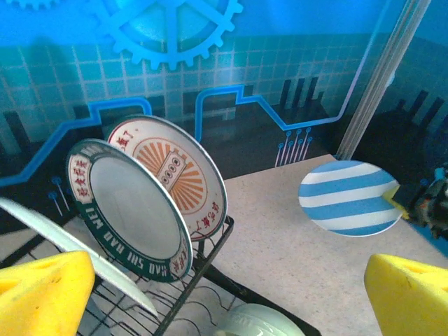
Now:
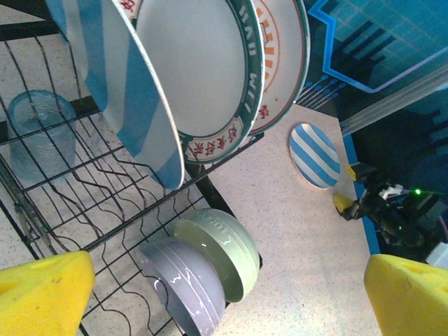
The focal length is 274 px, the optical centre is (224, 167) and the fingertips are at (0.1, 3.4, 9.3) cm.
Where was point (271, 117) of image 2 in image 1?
[221, 208]
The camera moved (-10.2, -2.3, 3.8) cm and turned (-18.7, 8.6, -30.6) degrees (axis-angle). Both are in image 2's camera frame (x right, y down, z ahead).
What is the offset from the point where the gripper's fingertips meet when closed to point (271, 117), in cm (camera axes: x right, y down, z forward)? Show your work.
In image 1: (221, 208)
Lens distortion: small
Without the rotation = (221, 208) rotated by (18.7, -8.6, 30.6) degrees = (184, 103)
Shift in x = 184 − 271 = -87 px
Pixels from centre = 184 − 224 = -40 px
Depth = (focal length × move right − pixels from centre × move ahead) / shift = (274 × (-10.2) − (-40) × 3.8) / (-87) = (-2794.8 − (-152)) / (-87) = -2642.8 / (-87) = 30.4 cm
Right of the camera = (x − centre x) × depth / focal length = (271 − 224) × 30.4 / 274 = 5.2 cm
Down from the camera = (y − centre y) × depth / focal length = (117 − 167) × 30.4 / 274 = -5.5 cm
Offset = (right, down, depth) − fingertips = (5.2, -5.5, 30.4) − (0.1, 3.4, 9.3) = (5.1, -8.9, 21.1) cm
Would closing now pinch that exact spot? no
